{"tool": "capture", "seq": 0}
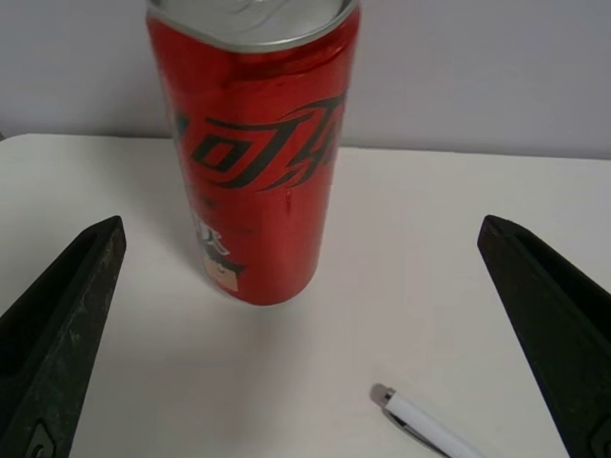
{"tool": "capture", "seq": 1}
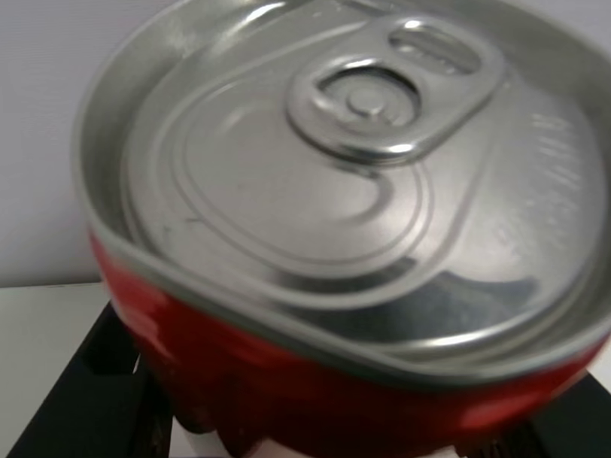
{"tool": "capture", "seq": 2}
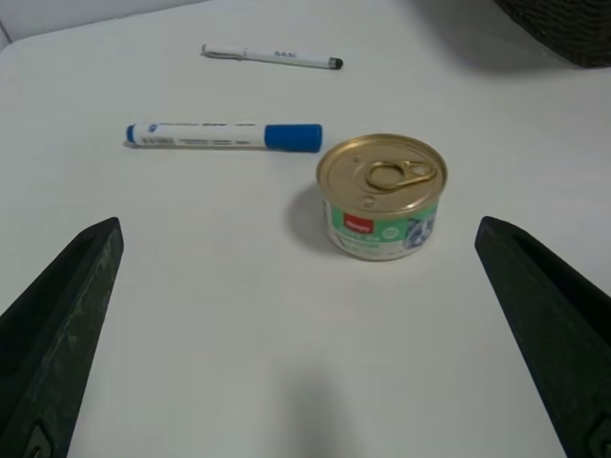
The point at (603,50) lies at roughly fourteen inches from the camera.
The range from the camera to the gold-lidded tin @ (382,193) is ten inches.
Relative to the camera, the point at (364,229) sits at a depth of ten inches.
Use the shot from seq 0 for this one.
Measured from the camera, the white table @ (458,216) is eleven inches away.
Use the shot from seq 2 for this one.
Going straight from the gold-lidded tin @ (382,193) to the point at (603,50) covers nine inches.
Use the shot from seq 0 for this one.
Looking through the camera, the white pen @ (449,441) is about eight inches away.
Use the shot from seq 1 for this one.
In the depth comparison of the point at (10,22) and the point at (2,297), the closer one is the point at (10,22).
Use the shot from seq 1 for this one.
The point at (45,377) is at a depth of seven inches.
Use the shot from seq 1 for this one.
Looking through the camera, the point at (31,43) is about five inches away.
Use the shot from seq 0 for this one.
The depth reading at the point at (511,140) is eleven inches.
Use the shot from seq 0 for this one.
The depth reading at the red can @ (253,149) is five inches.
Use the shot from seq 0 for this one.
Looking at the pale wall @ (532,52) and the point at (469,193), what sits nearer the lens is the pale wall @ (532,52).
